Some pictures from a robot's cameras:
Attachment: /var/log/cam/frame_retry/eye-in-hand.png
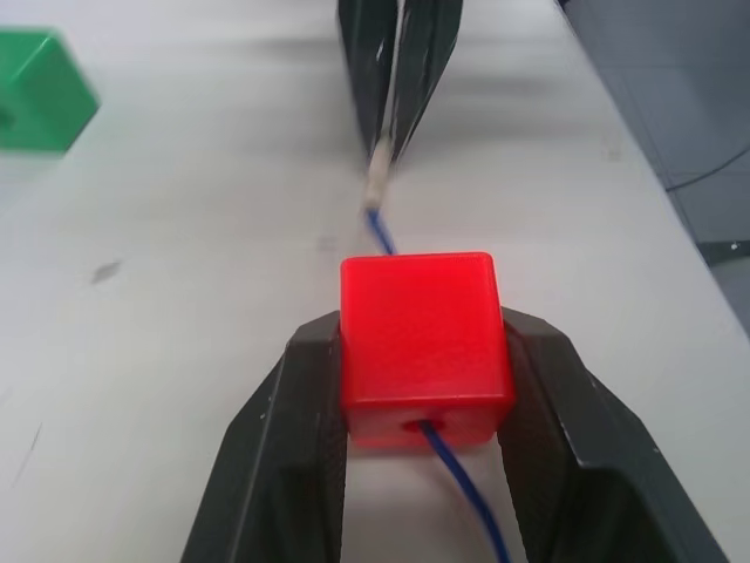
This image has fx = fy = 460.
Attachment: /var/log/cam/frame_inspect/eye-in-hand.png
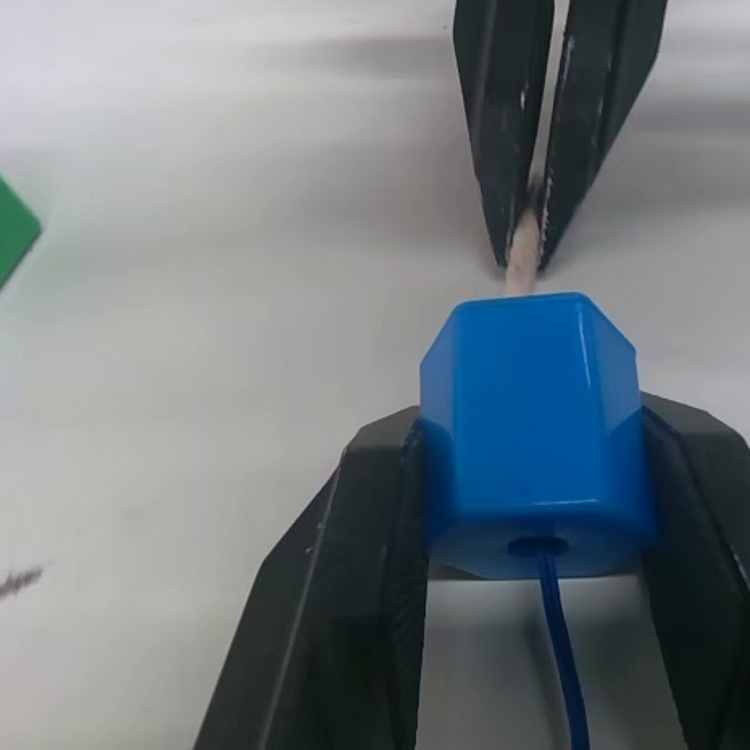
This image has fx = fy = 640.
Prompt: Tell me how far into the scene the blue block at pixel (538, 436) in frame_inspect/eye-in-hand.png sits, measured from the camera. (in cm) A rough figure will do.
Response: 8 cm

